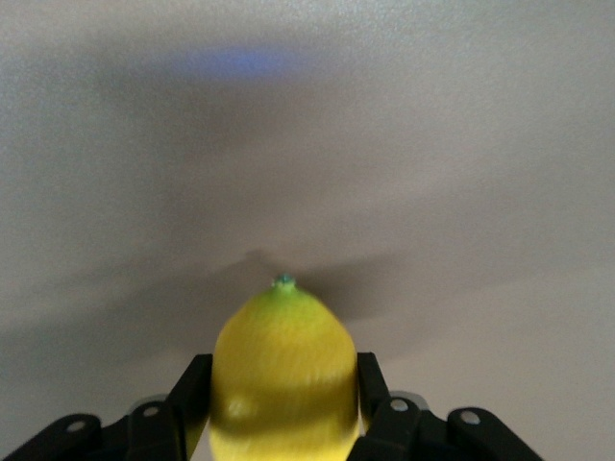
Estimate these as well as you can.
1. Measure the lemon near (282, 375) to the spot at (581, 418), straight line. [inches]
9.8 inches
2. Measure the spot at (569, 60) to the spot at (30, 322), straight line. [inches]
10.6 inches
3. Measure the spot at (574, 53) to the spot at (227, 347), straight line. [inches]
6.8 inches
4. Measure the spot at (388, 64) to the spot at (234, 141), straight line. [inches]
2.6 inches
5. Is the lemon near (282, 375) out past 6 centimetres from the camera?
yes
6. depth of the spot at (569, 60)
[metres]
0.143 metres
